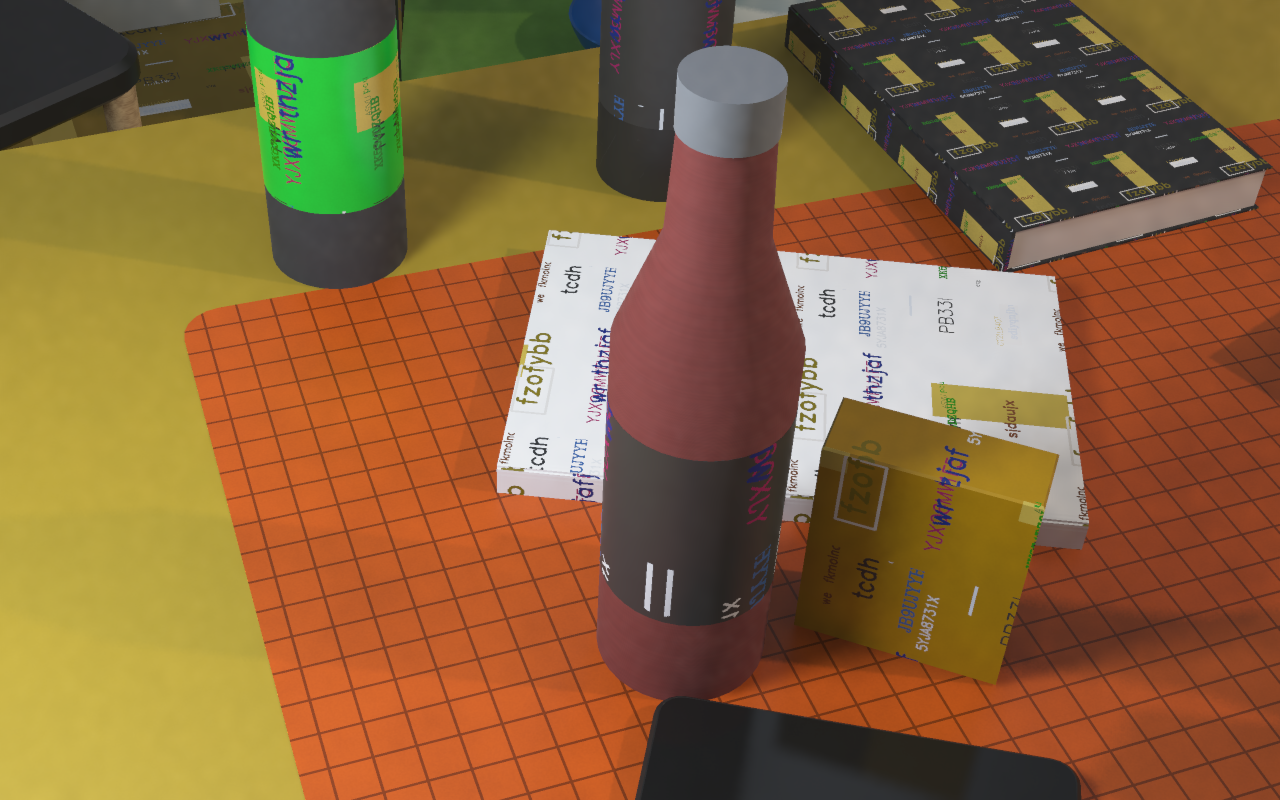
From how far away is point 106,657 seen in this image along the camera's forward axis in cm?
61.1

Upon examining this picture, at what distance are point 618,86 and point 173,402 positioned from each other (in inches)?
9.62

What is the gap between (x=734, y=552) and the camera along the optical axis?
1.841 ft

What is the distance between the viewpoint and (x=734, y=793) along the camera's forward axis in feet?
1.871

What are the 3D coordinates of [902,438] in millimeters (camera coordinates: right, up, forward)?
(87, -13, 582)

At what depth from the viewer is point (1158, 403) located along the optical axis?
0.737m

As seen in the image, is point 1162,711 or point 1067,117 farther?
point 1067,117

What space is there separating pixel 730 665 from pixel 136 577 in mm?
218

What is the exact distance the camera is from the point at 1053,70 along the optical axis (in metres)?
0.888

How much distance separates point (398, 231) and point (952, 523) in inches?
12.06

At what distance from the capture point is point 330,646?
61.9cm

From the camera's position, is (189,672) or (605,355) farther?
(605,355)

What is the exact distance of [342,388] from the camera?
2.363ft

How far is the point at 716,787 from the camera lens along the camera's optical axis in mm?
572

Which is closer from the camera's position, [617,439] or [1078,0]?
[617,439]

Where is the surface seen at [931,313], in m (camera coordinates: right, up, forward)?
(0.125, 0.037, 0.753)

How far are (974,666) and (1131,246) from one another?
0.932 feet

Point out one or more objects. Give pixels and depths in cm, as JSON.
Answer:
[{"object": "box", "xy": [921, 538], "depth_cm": 58.7}]
